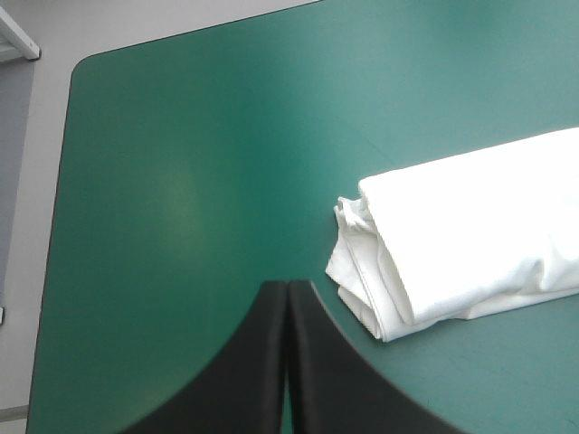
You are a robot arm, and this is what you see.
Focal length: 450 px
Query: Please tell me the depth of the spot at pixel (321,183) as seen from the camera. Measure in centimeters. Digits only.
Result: 50.6
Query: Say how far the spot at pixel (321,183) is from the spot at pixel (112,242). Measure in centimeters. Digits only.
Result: 25.3
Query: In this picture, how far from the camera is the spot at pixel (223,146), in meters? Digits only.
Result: 0.556
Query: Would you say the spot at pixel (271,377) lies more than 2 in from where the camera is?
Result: Yes
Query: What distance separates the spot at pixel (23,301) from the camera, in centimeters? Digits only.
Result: 144.5
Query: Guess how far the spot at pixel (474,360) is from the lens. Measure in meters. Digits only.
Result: 0.398
